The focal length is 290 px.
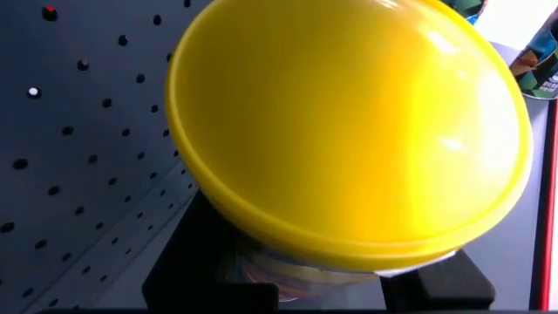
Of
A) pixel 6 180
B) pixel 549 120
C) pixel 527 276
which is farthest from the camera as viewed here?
pixel 549 120

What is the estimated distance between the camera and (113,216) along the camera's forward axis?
21.6 centimetres

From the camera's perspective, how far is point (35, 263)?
0.18 m

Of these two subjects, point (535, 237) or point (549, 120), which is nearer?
point (535, 237)

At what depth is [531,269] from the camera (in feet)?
0.72

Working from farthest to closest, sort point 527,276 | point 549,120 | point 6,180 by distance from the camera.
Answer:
point 549,120 → point 527,276 → point 6,180

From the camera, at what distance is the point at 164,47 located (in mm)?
189

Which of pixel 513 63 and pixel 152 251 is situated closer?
pixel 152 251

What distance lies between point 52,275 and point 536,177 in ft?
1.39

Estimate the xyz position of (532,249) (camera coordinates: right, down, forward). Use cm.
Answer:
(20.7, 7.2, 22.9)

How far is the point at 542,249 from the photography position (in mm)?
230

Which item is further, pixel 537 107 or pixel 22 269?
pixel 537 107

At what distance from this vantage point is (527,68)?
343 millimetres

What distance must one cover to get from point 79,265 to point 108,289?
3.6cm

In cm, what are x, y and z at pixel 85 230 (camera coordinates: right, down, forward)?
(-13.8, 4.9, 20.0)

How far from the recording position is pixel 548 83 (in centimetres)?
33.3

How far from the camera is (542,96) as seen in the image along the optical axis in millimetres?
343

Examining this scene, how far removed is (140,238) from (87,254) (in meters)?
0.04

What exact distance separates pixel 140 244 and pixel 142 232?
0.01m

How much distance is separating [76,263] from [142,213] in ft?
0.18

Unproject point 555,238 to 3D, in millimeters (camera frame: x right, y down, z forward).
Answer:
(232, 64, 235)

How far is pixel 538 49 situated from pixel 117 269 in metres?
0.50

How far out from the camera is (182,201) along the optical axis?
0.27 meters
